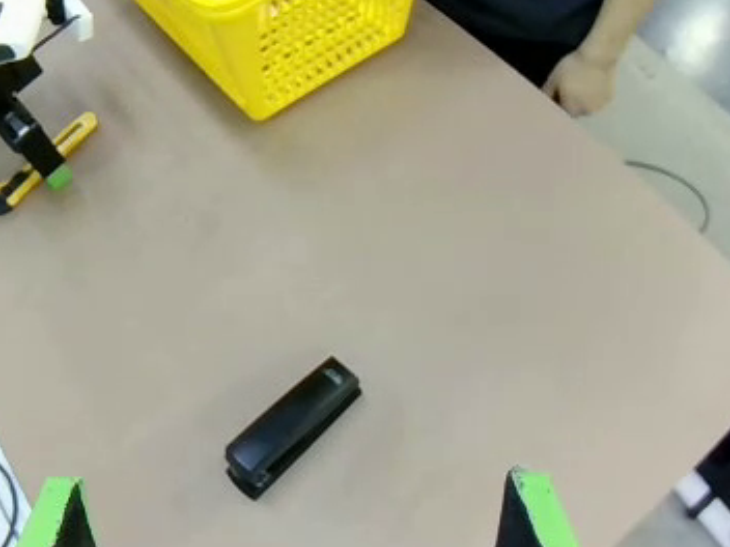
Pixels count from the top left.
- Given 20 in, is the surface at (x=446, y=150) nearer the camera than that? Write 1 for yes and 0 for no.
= 0
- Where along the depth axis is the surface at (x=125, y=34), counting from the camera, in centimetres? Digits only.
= 78.5
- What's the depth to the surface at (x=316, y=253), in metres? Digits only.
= 0.643
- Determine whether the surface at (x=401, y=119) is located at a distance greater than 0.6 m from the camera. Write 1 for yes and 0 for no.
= 1
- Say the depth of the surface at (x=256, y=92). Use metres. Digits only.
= 0.657
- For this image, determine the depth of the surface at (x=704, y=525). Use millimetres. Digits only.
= 1320
